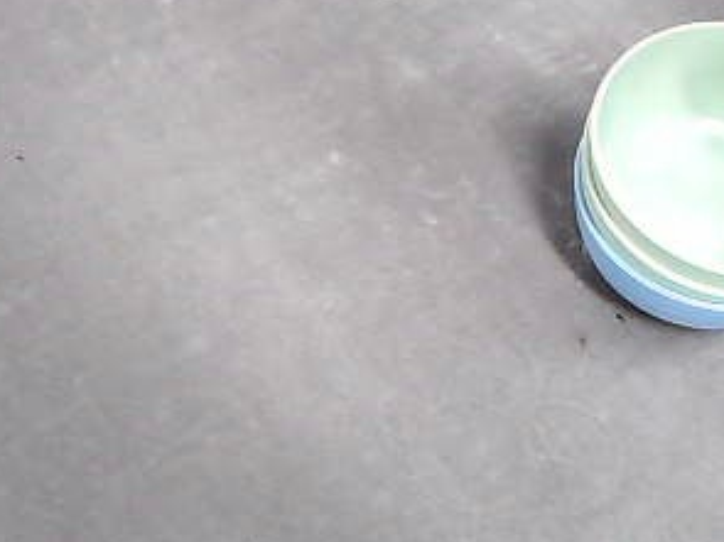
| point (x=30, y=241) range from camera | 56.2 cm |
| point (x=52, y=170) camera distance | 58.7 cm |
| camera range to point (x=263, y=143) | 60.4 cm |
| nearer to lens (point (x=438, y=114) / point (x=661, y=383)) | point (x=661, y=383) |
